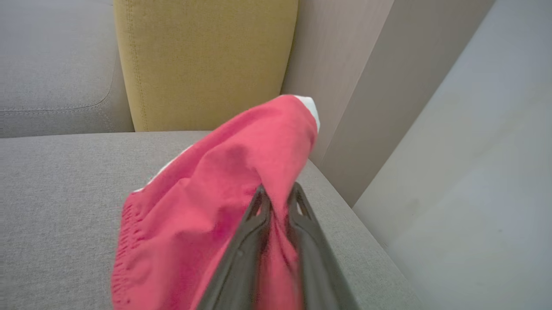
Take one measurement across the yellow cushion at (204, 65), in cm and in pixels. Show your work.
Actual size ≈ 29.8 cm
Edges: (121, 65), (287, 65)
Apparent size = 287 - 121 = 166 px
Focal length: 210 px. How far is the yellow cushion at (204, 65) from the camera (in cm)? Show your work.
Depth = focal length * actual size / apparent size = 210 * 29.8 / 166 = 37.7 cm
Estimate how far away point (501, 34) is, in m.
0.32
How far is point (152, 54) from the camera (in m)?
0.33
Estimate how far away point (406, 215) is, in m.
0.49
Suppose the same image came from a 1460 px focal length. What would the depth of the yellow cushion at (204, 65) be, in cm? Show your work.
Depth = focal length * actual size / apparent size = 1460 * 29.8 / 166 = 262.1 cm
